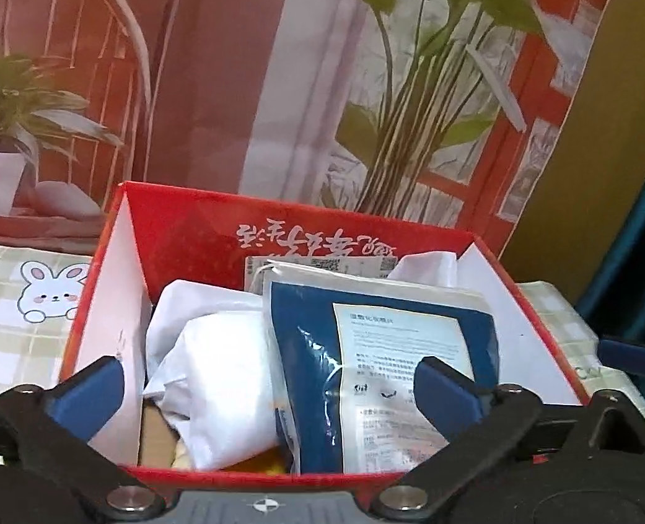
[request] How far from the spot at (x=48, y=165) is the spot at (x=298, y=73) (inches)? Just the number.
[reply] 12
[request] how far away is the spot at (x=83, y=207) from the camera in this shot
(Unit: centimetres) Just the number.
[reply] 49
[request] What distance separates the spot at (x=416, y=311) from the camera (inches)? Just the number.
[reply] 12
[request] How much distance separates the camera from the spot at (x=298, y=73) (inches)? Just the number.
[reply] 18
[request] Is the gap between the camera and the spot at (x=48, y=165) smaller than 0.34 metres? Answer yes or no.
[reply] No
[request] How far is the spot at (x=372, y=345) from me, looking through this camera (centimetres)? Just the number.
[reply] 27
